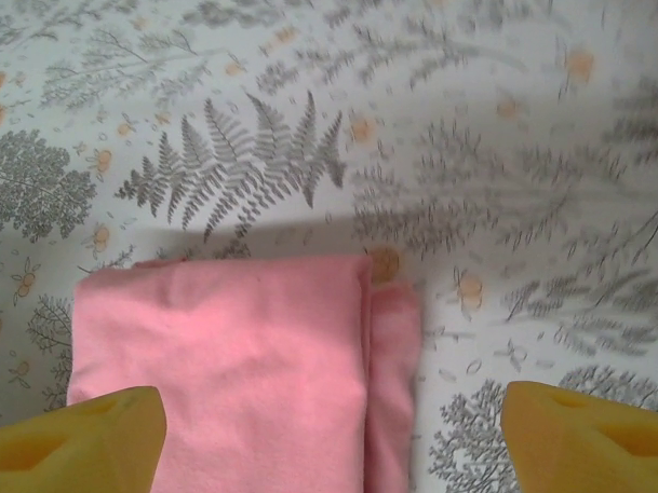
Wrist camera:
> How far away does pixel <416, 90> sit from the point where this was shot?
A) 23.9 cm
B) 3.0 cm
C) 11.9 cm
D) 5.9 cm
A) 23.9 cm
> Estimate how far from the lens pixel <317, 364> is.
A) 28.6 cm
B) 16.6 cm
B) 16.6 cm
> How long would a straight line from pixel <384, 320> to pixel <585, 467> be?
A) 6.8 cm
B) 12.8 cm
B) 12.8 cm
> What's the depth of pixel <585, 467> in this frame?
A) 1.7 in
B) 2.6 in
B) 2.6 in
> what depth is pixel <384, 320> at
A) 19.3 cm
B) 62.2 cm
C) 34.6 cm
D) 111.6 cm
A) 19.3 cm
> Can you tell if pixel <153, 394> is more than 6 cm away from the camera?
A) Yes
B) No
A) Yes
